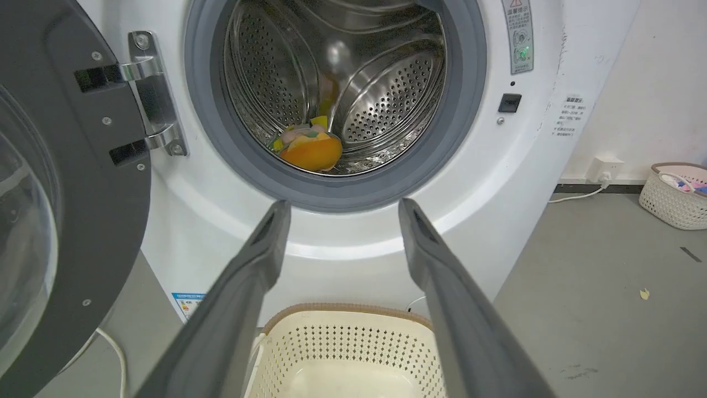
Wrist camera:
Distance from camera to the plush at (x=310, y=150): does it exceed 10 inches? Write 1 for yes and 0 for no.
1
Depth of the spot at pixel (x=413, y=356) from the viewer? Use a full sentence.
The distance from the camera to the spot at pixel (x=413, y=356) comes out to 18.3 inches.
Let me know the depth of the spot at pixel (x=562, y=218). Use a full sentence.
The range from the camera to the spot at pixel (x=562, y=218) is 35.1 inches.
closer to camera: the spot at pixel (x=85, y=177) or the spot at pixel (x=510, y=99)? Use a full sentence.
Comparing the spot at pixel (x=85, y=177) and the spot at pixel (x=510, y=99), the smaller distance from the camera belongs to the spot at pixel (x=85, y=177).
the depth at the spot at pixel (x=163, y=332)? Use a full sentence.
The distance from the camera to the spot at pixel (x=163, y=332) is 21.7 inches.
